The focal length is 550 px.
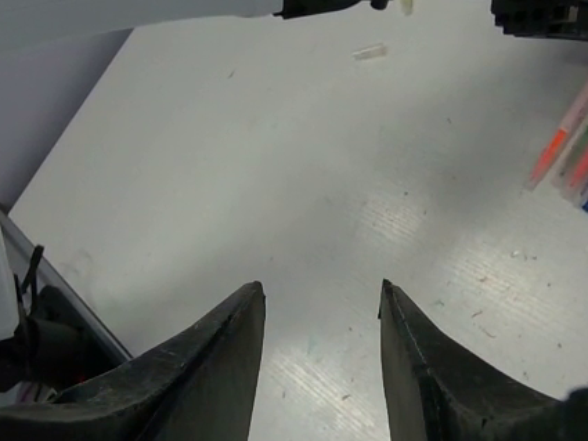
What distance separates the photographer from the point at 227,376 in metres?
0.10

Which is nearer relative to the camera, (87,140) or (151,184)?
(151,184)

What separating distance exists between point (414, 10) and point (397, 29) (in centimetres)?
2.5

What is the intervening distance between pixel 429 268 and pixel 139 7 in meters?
0.28

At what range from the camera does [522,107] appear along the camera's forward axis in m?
0.44

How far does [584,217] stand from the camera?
39.0 cm

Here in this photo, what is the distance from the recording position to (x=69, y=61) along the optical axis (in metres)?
0.76

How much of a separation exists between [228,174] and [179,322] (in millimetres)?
161

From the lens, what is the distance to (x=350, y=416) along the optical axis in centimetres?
43.0

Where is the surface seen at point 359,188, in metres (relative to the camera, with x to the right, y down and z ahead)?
(0.060, -0.029, 0.499)

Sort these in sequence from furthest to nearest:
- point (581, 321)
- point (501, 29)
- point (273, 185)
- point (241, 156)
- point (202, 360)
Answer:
point (241, 156) > point (273, 185) > point (501, 29) > point (581, 321) > point (202, 360)

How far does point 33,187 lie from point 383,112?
504mm

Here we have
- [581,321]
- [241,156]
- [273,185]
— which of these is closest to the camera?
[581,321]

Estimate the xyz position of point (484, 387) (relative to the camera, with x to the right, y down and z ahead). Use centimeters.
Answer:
(2.7, 2.4, 7.5)

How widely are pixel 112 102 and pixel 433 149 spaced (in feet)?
1.49

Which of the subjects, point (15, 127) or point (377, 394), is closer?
point (377, 394)

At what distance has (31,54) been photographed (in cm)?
72.4

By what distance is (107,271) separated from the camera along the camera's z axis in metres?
0.63

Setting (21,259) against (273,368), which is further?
(21,259)

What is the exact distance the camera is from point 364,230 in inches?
18.96

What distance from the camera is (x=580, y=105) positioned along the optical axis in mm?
418

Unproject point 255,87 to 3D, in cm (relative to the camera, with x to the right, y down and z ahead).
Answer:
(-4.2, -14.7, 61.2)

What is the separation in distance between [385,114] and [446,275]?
171 millimetres
